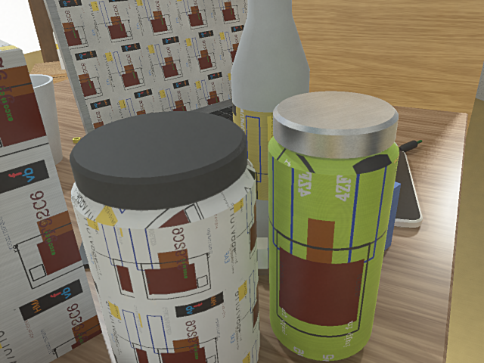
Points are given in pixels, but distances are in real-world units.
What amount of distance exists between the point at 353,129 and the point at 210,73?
466mm

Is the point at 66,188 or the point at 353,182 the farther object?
the point at 66,188

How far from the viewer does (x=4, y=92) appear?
191 millimetres

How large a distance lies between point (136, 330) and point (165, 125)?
99 mm

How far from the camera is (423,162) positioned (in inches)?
18.73

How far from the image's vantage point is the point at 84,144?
7.51 inches

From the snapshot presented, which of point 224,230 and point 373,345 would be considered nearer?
point 224,230

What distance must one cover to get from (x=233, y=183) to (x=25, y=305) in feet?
0.480

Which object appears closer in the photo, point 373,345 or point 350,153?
point 350,153

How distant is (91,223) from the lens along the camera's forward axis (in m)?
0.174

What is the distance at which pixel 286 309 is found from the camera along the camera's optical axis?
24.0cm

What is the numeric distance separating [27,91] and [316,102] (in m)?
0.140

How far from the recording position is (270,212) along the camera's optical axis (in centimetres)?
22.8

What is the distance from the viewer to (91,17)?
50.4 centimetres

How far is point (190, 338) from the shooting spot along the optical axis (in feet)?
0.645

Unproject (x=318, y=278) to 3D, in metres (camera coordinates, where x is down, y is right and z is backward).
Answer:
(0.050, 0.040, -0.217)

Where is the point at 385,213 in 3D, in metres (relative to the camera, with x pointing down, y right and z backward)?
(0.016, 0.071, -0.209)
